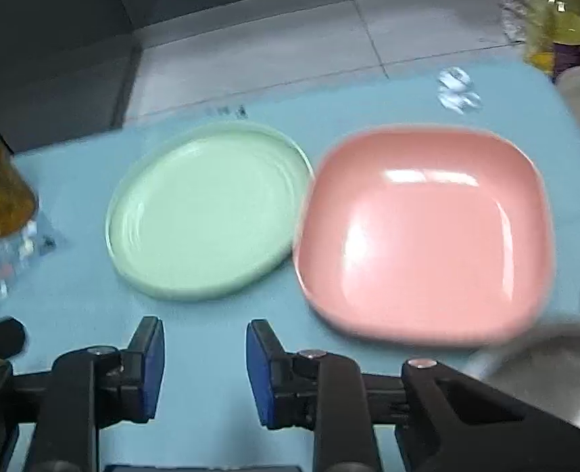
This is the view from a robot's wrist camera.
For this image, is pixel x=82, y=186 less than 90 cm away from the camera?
Yes
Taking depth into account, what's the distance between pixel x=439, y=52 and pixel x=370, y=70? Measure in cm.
Roughly 20.0 cm in a straight line.
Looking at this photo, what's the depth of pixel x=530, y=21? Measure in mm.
Its depth is about 901 mm.
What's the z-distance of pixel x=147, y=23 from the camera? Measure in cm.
I'd estimate 141.8 cm.
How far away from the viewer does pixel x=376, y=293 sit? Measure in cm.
27.7 cm.
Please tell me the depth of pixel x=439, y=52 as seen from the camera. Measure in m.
About 1.231 m from the camera.
